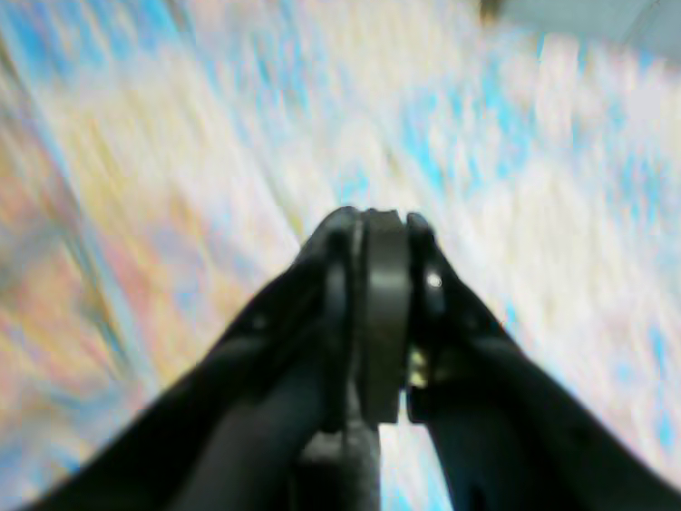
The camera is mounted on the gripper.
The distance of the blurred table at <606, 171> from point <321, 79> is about 205 millimetres.
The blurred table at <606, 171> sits 321 millimetres from the camera.
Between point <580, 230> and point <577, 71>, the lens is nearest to point <580, 230>.
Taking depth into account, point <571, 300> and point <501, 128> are 135 millimetres apart.
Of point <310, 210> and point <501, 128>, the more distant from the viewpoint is point <501, 128>.
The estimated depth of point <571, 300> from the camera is 269 millimetres.
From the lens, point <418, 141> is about 327 millimetres away.
